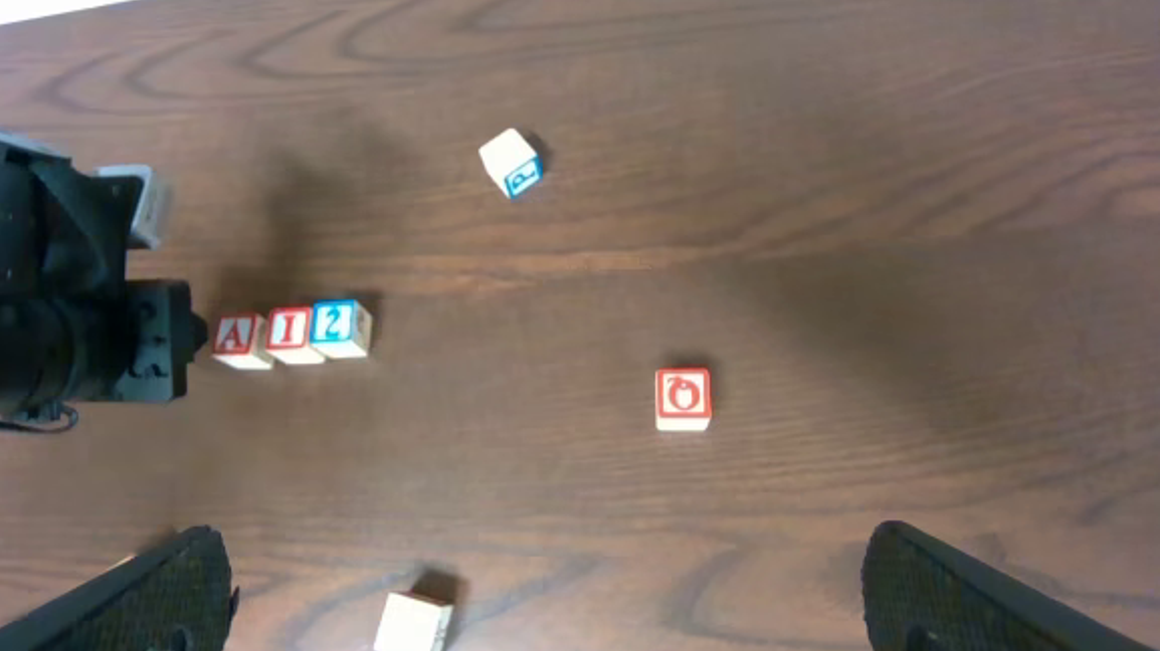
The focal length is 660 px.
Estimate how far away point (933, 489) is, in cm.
36.4
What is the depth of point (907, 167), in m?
0.43
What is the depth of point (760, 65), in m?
0.48
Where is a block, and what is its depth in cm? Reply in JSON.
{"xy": [415, 617], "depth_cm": 35.7}
